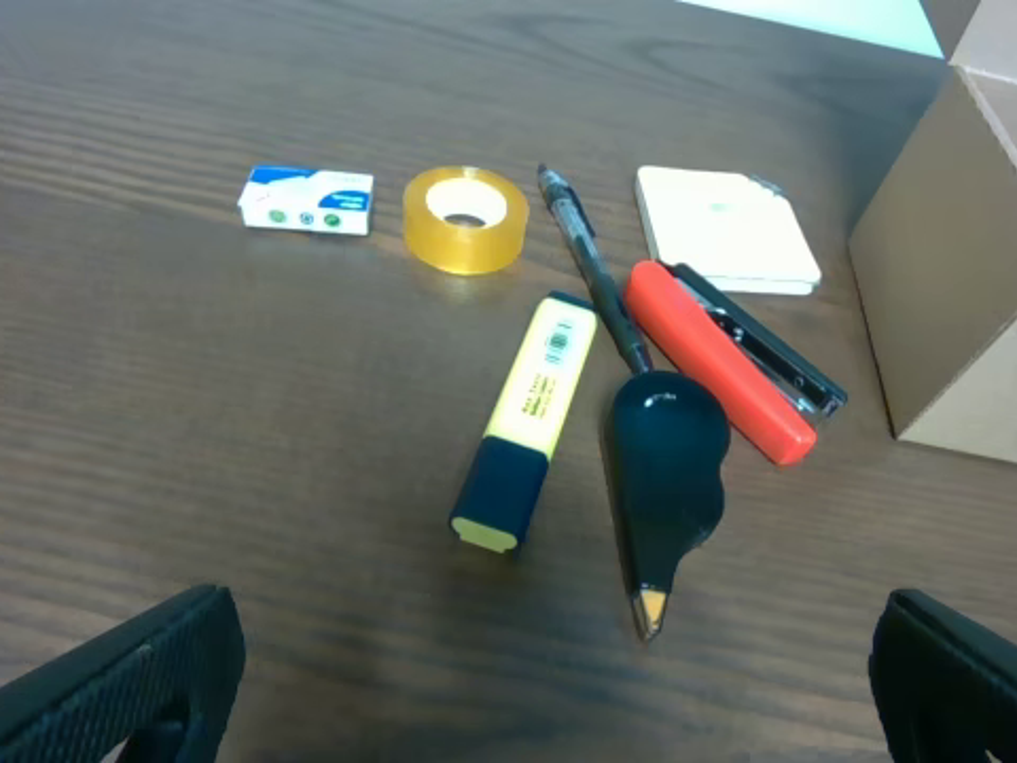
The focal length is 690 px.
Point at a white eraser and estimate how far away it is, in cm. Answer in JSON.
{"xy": [295, 200], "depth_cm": 29.2}
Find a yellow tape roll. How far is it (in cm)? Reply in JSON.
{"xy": [465, 204], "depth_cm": 31.2}
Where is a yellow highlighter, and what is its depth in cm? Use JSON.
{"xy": [492, 511], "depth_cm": 21.7}
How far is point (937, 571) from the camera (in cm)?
25.1
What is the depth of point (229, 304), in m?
0.270
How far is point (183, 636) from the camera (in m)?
0.083
